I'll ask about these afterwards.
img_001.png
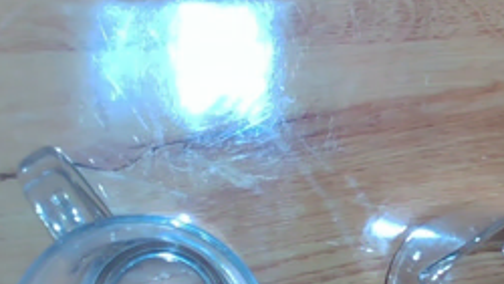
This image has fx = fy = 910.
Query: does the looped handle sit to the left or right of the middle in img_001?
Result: left
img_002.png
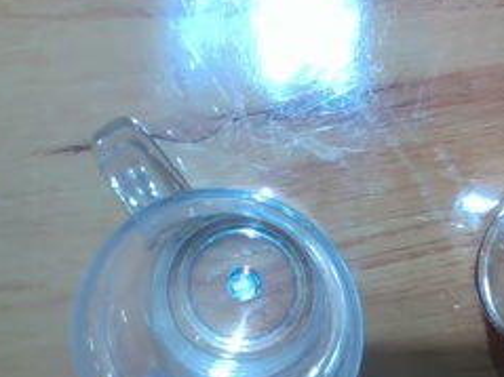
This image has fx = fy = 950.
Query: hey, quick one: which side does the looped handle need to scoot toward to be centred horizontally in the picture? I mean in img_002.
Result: right
